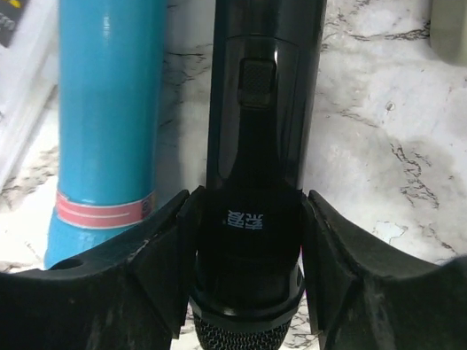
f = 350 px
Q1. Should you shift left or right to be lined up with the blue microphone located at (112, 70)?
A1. left

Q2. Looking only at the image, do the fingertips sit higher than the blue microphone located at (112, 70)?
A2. no

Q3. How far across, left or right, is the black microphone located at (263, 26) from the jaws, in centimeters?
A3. right 0.5 centimeters

